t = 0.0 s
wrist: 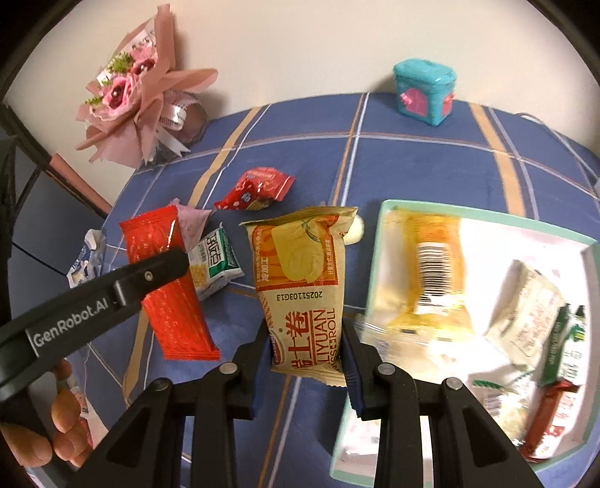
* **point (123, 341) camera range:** 25.8 centimeters
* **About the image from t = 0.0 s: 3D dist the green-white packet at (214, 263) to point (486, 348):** 26.6 centimeters
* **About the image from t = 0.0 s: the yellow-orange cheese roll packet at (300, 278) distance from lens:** 10.4 centimeters
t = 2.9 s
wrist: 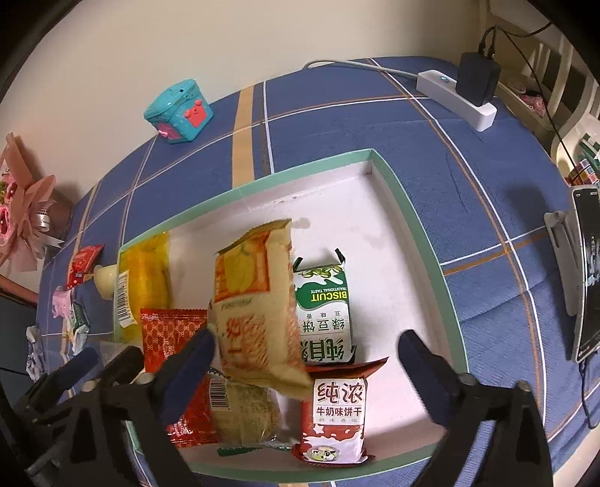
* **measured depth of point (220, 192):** 22.8 centimeters
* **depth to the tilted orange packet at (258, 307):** 11.1 centimeters
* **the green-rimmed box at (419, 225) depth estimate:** 14.1 centimeters
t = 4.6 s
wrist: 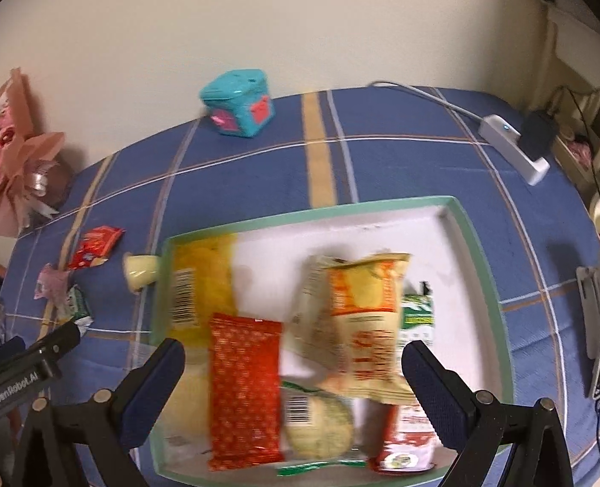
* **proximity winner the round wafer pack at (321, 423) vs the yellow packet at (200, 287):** the round wafer pack
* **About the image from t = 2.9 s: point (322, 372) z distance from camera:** 12.9 centimeters
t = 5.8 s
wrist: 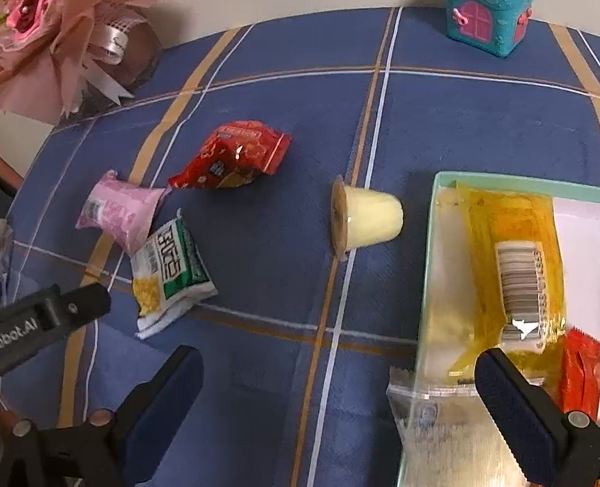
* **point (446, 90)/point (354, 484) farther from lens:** point (446, 90)
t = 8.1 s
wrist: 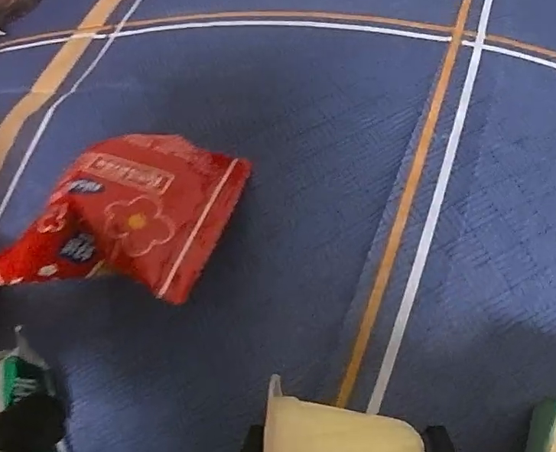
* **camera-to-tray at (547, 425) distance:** 8.8 centimeters
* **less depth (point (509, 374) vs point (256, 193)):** point (509, 374)
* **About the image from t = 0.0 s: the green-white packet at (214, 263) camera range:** 22.3 centimeters
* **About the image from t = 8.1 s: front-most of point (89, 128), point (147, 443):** point (147, 443)
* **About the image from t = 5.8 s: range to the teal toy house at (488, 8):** 19.9 centimeters
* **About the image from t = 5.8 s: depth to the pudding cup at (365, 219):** 17.5 centimeters
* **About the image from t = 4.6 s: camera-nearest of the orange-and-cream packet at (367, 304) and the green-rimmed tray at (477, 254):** the orange-and-cream packet
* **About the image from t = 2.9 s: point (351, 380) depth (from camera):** 12.1 centimeters
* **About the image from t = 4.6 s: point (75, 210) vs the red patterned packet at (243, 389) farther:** point (75, 210)
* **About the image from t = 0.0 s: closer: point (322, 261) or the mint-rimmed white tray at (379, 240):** point (322, 261)
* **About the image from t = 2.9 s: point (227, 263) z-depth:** 12.9 centimeters
